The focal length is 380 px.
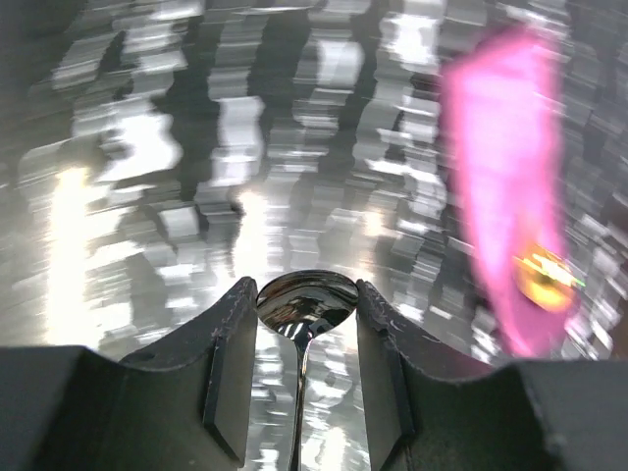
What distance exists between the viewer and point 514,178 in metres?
0.292

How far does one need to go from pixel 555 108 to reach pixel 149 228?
1.103 feet

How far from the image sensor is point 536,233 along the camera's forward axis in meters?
0.325

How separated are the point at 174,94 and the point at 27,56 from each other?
2.67 inches

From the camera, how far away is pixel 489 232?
0.979 feet

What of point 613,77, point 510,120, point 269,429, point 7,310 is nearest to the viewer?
point 269,429

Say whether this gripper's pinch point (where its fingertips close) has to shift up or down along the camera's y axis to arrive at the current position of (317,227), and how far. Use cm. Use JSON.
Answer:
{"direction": "up", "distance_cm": 2.7}

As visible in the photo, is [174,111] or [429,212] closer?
[174,111]

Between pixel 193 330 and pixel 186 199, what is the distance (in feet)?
0.500

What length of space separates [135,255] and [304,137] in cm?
12.6

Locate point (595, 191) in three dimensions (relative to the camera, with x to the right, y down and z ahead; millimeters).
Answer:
(271, -46, 366)

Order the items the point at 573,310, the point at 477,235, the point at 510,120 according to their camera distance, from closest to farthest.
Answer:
the point at 510,120, the point at 477,235, the point at 573,310

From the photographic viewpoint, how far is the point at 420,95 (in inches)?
10.70

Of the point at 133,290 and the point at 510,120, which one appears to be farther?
the point at 510,120

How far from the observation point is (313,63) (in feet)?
0.782

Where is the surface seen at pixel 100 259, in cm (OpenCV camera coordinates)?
(-12.2, 1.2, 21.6)

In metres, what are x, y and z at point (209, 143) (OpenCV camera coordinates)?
(-0.062, -0.056, 0.225)

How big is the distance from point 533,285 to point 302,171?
22.5 cm

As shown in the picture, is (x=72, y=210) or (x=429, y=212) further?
(x=429, y=212)

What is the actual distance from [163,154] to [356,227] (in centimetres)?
13.5

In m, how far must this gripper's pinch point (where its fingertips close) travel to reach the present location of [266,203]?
0.109

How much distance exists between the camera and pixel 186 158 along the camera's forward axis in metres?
0.222

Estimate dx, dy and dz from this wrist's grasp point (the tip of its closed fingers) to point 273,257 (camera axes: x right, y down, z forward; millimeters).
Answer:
(-26, -7, 106)

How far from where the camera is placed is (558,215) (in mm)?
352

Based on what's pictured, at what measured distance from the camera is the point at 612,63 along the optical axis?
33.9cm

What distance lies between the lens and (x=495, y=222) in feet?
0.974

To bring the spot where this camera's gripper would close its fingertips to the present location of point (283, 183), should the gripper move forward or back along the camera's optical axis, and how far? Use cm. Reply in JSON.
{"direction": "forward", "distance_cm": 9.8}
